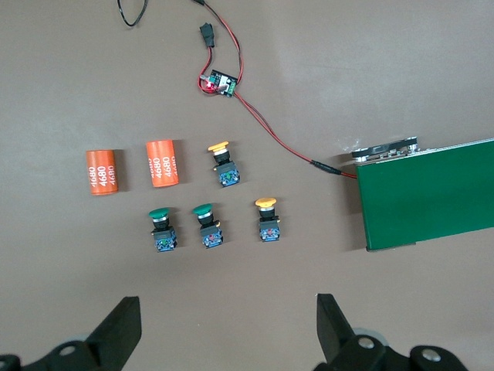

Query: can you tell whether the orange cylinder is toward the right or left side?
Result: left
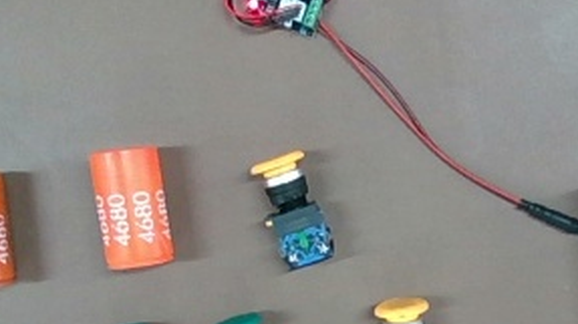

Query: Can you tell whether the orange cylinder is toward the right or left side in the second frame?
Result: left
